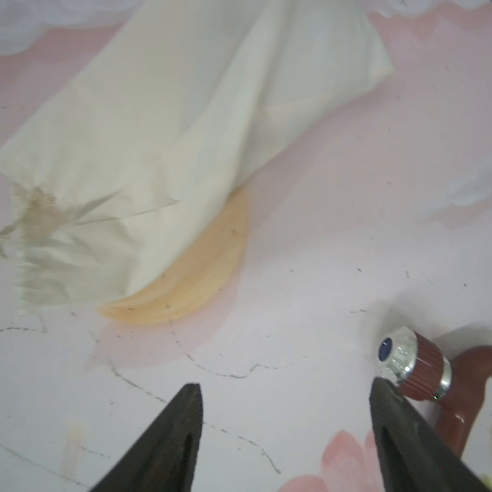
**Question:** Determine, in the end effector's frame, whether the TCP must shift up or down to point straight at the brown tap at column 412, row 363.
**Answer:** down

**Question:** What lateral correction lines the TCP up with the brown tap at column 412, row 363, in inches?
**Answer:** right: 3.1 in

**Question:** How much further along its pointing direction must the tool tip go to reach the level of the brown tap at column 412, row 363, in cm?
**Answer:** about 5.8 cm

